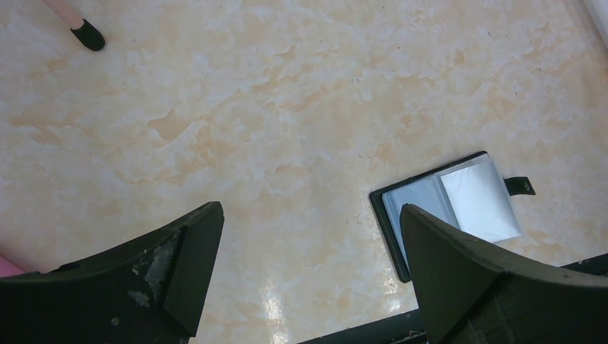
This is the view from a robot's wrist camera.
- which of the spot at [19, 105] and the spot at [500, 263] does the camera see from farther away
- That's the spot at [19, 105].
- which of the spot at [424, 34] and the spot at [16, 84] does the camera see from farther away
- That's the spot at [424, 34].
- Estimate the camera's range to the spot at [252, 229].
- About 31.7 cm.
